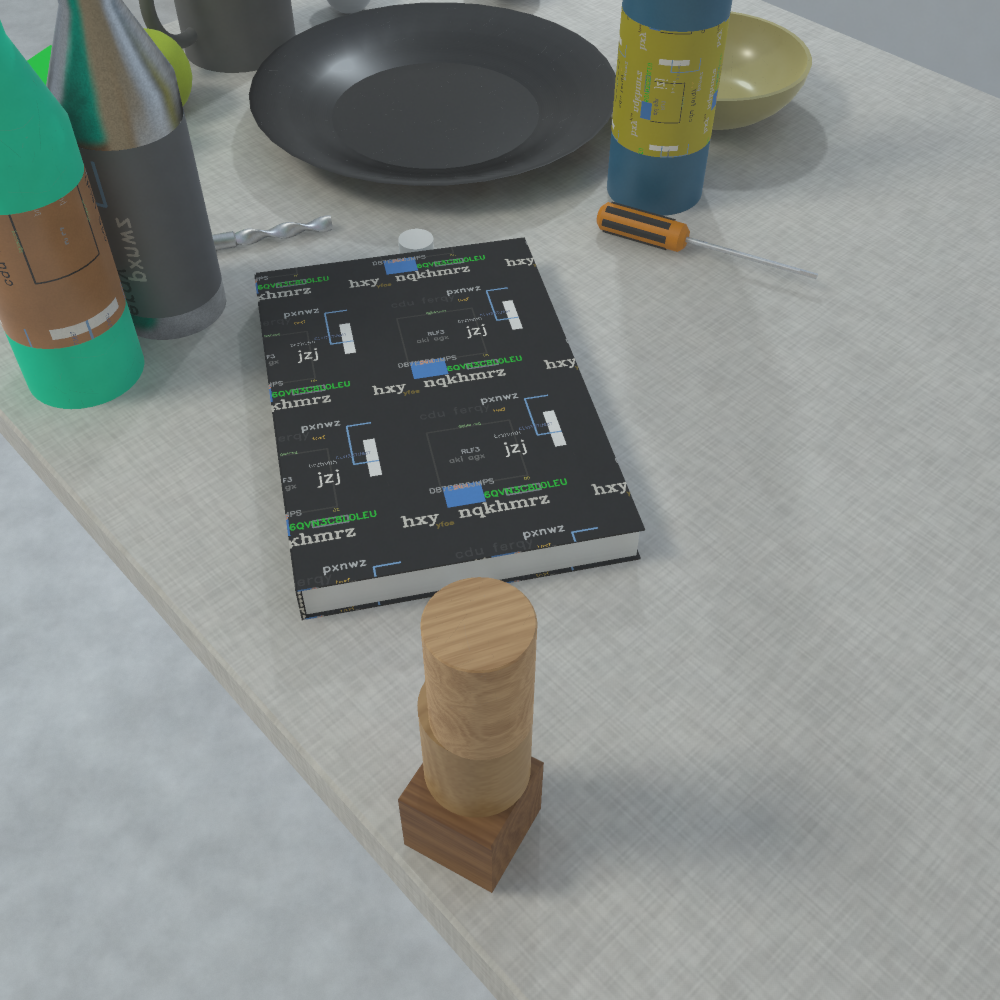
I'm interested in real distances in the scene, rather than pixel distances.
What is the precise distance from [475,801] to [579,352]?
0.962ft

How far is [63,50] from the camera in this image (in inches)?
19.38

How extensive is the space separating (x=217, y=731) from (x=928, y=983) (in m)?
1.066

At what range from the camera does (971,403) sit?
0.567m

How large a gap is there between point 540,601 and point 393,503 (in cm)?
7.9

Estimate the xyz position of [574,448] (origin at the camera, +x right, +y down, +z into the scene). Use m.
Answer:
(0.035, -0.024, 0.515)

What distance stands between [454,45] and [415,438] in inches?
16.42

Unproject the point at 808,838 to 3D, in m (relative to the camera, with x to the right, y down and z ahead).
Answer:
(0.114, 0.126, 0.410)

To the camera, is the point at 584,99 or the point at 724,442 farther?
the point at 584,99

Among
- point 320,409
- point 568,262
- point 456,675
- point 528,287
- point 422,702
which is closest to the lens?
point 456,675

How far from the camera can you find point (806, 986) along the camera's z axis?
1.228ft

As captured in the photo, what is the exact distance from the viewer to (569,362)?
1.822 feet

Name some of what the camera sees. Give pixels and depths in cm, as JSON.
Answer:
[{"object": "plate", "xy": [433, 93], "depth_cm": 77.0}, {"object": "cylinder", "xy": [479, 666], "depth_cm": 30.6}]

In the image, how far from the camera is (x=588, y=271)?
64.0 centimetres

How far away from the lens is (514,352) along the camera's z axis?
0.560 metres

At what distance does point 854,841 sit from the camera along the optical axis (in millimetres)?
409

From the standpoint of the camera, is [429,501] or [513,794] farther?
[429,501]

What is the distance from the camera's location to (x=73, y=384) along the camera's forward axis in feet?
1.806
